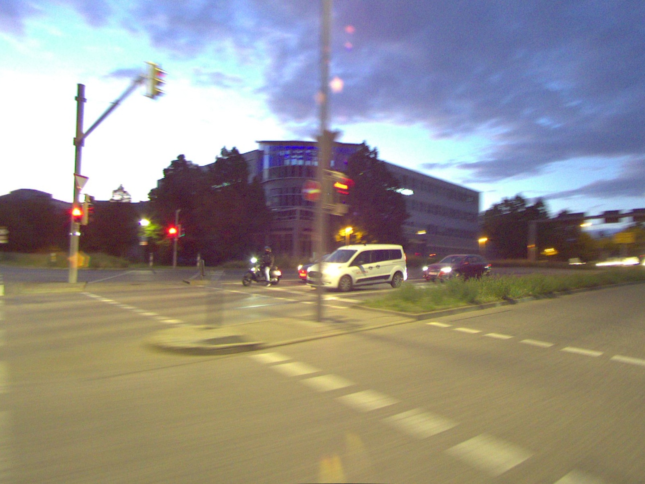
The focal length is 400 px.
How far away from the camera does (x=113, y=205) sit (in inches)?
2193

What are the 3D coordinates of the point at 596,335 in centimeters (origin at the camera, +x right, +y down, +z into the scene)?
(526, 173, 733)

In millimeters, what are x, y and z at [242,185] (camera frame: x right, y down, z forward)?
(-8337, -5754, 42470)

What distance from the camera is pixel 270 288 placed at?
15.6 metres

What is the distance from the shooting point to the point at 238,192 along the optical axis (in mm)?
41498

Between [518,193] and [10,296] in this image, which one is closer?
[10,296]

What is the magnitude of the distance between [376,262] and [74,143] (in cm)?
1324

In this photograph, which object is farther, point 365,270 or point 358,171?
point 358,171

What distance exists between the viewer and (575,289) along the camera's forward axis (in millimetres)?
15812

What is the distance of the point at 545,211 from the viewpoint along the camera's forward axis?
234ft

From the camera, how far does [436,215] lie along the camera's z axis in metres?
72.1

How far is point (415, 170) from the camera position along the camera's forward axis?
67335mm

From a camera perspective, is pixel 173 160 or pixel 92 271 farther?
pixel 173 160

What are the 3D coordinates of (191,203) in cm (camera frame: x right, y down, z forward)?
(-1387, -395, 4303)

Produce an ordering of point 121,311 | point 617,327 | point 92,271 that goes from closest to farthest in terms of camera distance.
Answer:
point 617,327, point 121,311, point 92,271

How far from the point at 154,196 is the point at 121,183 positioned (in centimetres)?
1996

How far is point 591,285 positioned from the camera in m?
17.4

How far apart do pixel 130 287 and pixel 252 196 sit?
2673cm

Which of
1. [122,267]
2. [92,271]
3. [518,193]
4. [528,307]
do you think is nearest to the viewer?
[528,307]

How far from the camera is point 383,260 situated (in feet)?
54.5

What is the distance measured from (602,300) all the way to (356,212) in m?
29.0

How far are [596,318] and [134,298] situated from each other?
12.8 metres

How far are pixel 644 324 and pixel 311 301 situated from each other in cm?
833
